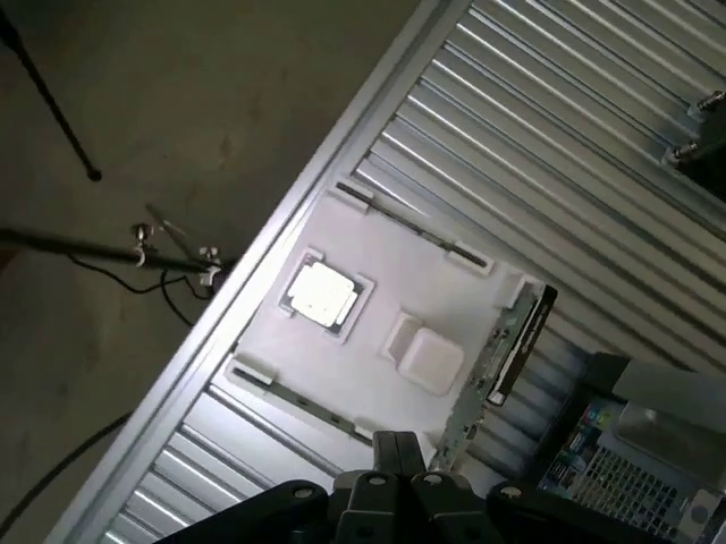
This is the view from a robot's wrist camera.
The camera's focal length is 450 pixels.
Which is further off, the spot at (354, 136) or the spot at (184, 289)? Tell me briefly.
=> The spot at (184, 289) is more distant.
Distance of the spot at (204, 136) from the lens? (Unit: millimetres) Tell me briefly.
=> Somewhere near 1249 millimeters.
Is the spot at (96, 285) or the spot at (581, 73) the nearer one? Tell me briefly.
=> The spot at (581, 73) is closest.
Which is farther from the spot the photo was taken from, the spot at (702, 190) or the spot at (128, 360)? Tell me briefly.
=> The spot at (128, 360) sits farther back.
